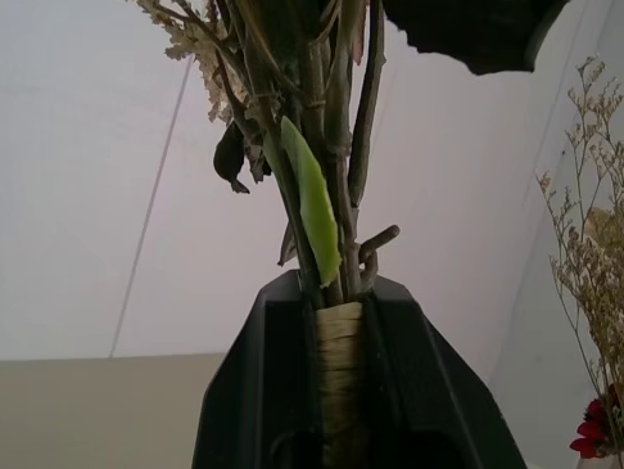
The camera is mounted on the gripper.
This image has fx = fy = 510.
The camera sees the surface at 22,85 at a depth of 44 centimeters.
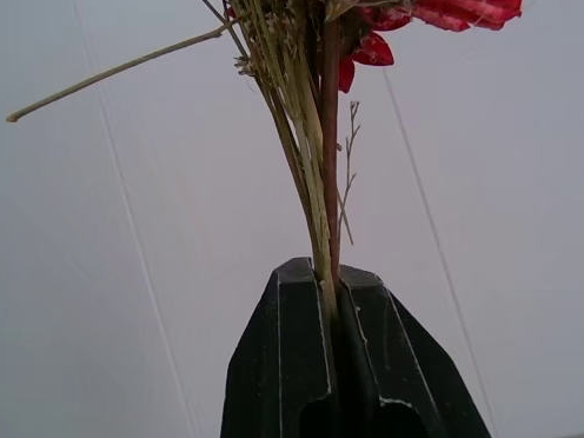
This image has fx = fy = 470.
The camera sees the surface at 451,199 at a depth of 54 centimeters.
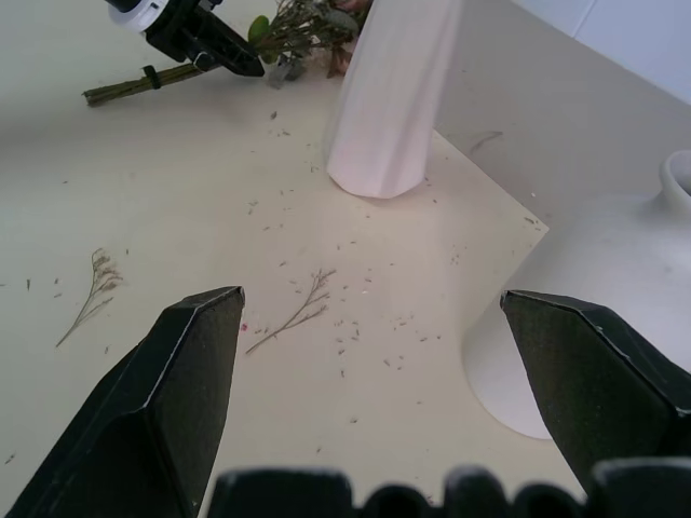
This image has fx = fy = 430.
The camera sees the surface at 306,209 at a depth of 29 centimeters.
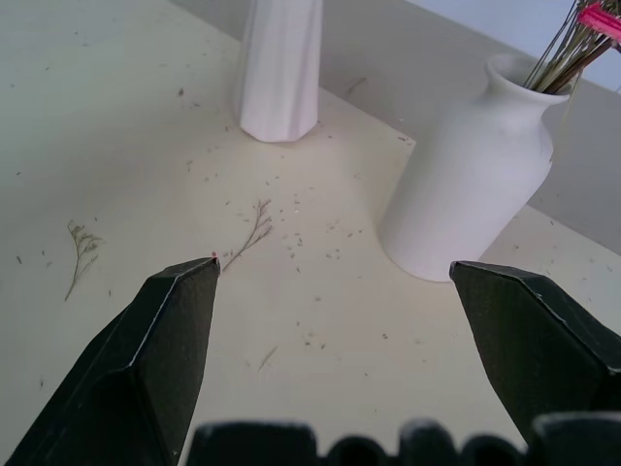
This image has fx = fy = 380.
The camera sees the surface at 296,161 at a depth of 33 centimeters.
